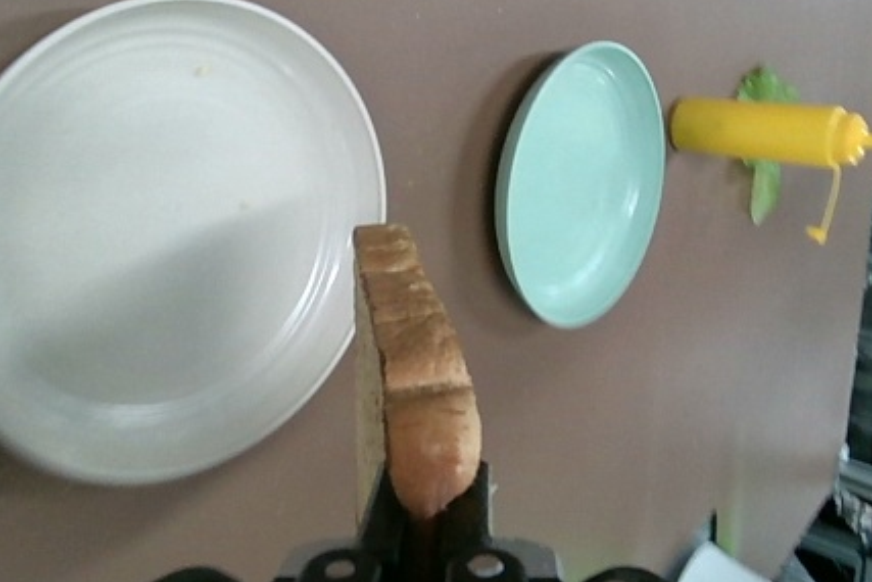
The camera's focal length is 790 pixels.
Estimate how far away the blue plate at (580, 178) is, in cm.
55.9
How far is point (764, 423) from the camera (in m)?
1.065
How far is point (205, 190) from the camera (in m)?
0.349
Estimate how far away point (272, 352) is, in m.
0.391
